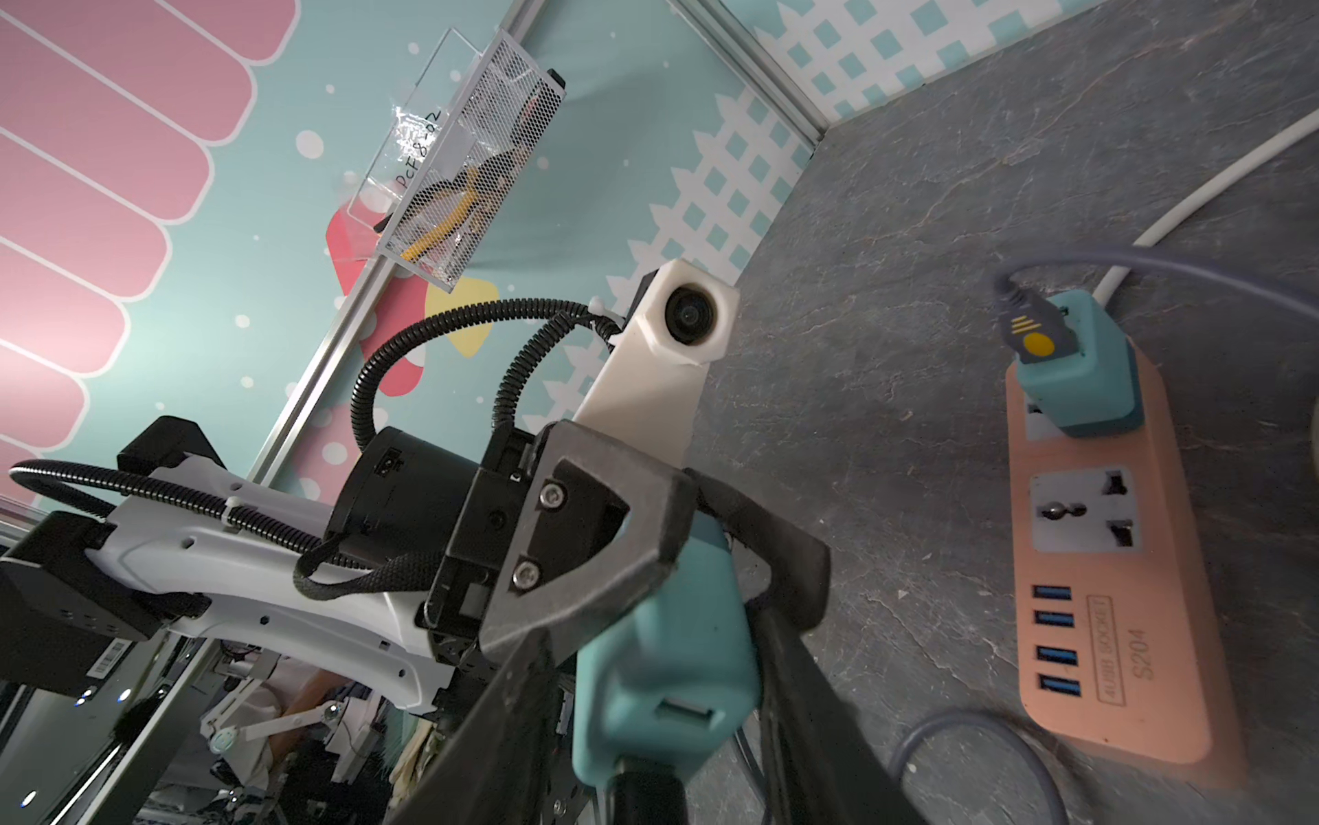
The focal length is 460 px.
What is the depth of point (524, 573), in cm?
12.6
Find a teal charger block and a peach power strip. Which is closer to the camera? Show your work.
Teal charger block: at (666, 672), depth ≈ 8.3 cm
Peach power strip: at (1124, 668), depth ≈ 15.8 cm
Depths: 8.3 < 15.8
Answer: teal charger block
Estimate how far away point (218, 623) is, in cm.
28.1
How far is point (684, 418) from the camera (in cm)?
18.3
